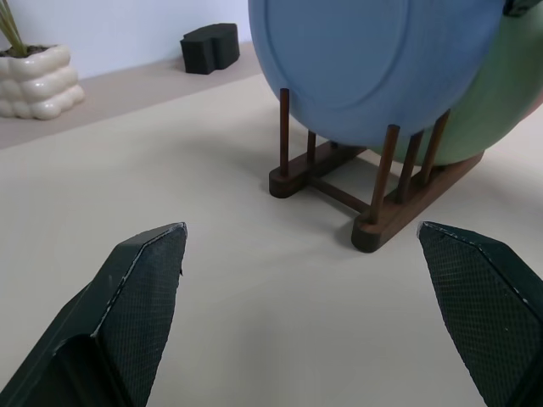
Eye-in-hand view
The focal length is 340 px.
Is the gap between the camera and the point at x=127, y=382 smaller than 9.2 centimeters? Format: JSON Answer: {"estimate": true}
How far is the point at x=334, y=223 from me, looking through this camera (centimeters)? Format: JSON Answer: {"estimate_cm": 27.4}
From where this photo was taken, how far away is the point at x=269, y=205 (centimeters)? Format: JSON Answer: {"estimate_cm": 29.3}
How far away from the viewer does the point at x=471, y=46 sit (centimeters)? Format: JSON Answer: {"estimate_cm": 16.9}
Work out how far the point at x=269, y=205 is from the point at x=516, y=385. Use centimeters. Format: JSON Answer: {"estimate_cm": 23.7}
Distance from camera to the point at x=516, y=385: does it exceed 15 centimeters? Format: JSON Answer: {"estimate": false}
